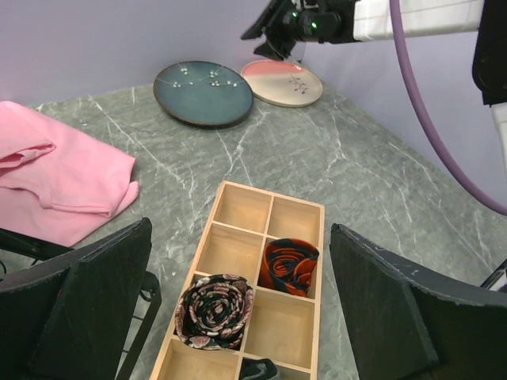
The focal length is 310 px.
In order to align with the pink cloth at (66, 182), should the arm translate left or right?
left
gripper pushed 10 cm where it points... still short of the wooden tray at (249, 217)?
yes
What is the remaining forward travel for the fingers to reach the pink cloth, in centimetres? Roughly is fine. Leave out the unit.
22
